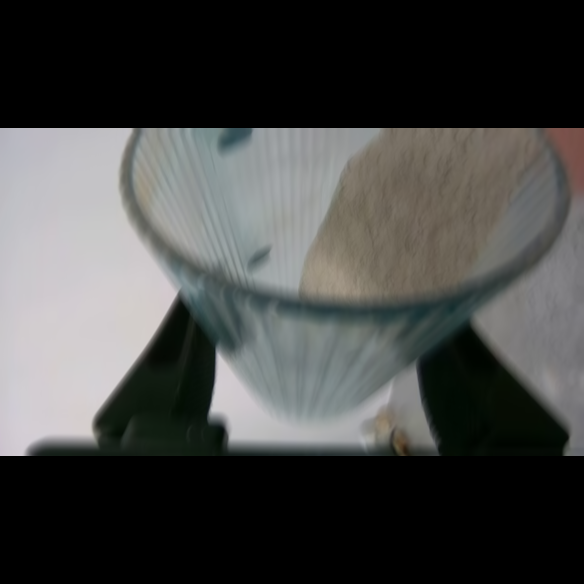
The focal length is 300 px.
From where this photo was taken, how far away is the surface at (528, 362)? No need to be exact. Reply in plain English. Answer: Somewhere near 27 cm.
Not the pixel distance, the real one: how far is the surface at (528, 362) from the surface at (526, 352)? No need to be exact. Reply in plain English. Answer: About 1 cm, straight-line.
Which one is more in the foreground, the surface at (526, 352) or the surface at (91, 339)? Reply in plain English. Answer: It's the surface at (526, 352).
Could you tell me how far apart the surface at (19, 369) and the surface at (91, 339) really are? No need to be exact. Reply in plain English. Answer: My estimate is 12 cm.
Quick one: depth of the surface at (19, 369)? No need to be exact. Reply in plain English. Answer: The depth is 47 cm.
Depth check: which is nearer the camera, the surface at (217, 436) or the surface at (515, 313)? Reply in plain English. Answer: the surface at (217, 436)
